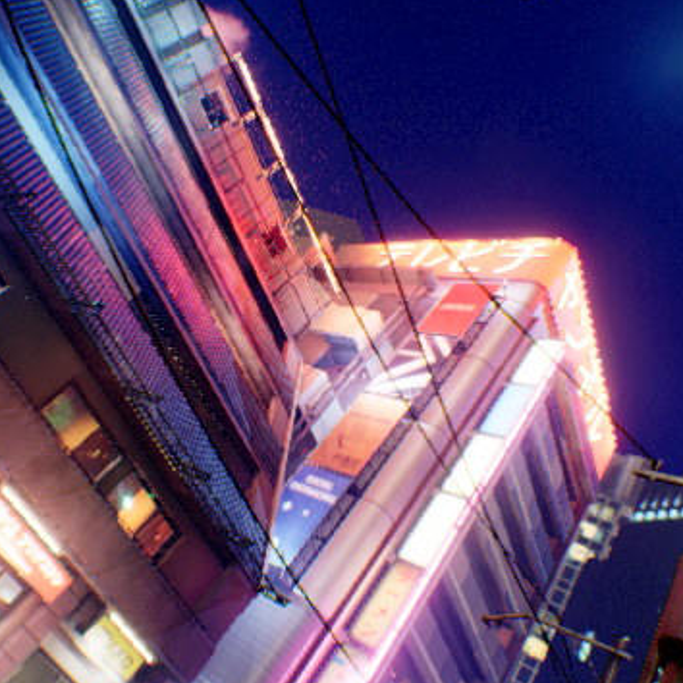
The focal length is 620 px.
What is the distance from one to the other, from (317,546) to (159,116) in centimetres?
1632

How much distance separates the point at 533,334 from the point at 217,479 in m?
20.5

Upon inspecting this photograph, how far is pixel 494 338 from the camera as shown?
1193 inches

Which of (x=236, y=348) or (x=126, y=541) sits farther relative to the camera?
(x=236, y=348)

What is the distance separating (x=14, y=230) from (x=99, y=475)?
6712 mm

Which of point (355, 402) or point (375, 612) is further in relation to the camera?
point (355, 402)

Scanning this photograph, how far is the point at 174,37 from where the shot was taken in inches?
838

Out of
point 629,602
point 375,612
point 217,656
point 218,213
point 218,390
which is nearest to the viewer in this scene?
point 218,390

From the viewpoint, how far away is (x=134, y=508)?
1676 cm

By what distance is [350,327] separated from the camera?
30148mm

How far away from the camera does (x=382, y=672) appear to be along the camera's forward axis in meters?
24.3

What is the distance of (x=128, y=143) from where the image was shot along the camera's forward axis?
18.9m

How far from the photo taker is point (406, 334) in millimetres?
32980

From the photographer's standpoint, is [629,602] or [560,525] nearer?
[560,525]

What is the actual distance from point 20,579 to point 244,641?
9367 millimetres

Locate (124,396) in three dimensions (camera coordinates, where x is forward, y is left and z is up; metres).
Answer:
(14.46, 5.26, -1.30)

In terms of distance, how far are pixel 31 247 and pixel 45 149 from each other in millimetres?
4342

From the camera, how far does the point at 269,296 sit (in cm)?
2550

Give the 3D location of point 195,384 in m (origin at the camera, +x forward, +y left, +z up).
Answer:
(19.50, 4.75, -1.36)

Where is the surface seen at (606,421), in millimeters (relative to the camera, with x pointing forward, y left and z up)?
(41430, -16679, -5005)

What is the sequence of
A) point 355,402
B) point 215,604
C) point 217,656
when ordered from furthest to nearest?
point 355,402 → point 217,656 → point 215,604

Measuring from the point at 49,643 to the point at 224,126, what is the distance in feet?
61.0

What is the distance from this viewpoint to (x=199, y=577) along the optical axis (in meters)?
18.0
